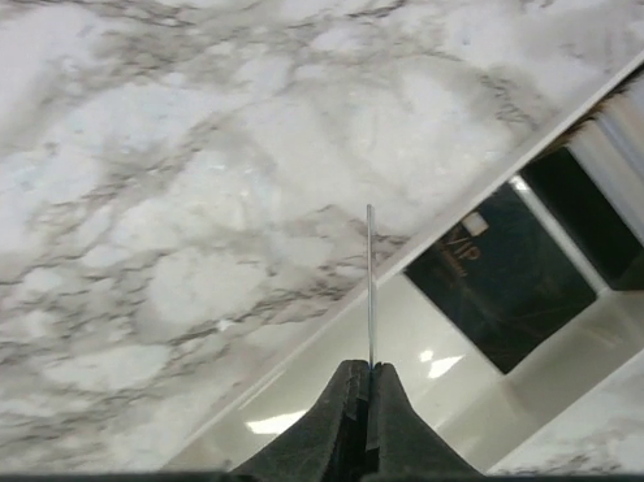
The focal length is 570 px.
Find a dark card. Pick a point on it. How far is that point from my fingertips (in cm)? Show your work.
Where the fingertips would meet: pixel (372, 374), depth ≈ 14.9 cm
Dark card: pixel (493, 273), depth ≈ 31.1 cm
Forward = object depth - fingertip depth = 31.1 - 14.9 = 16.2 cm
Right of the fingertips ≈ 6.1 cm
Down from the fingertips ≈ -3.5 cm
Straight-line distance = √(forward² + right² + down²) = √(16.2² + 6.1² + (-3.5)²) = 17.7 cm
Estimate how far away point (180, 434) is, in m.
0.333
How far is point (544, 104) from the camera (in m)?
0.300
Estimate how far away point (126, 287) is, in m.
0.318
